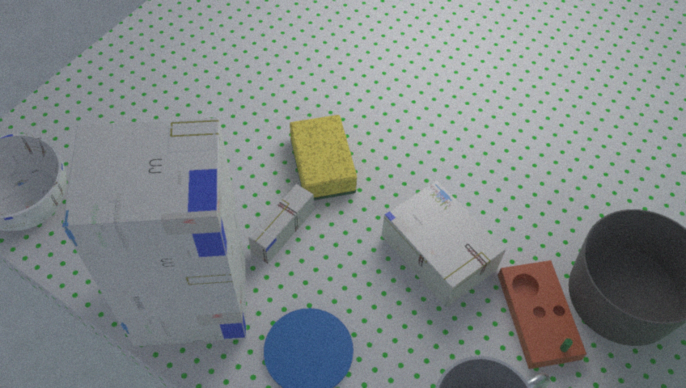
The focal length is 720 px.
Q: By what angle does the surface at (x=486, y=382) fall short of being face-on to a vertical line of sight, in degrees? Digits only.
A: 90
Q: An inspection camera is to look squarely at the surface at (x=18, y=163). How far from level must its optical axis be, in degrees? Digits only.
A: 30
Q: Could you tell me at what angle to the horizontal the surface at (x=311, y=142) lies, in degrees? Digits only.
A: 0
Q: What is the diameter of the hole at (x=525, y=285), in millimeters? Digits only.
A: 30
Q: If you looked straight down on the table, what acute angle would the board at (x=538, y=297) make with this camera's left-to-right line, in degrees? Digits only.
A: 80
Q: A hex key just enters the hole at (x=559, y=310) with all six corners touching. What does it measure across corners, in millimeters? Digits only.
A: 13
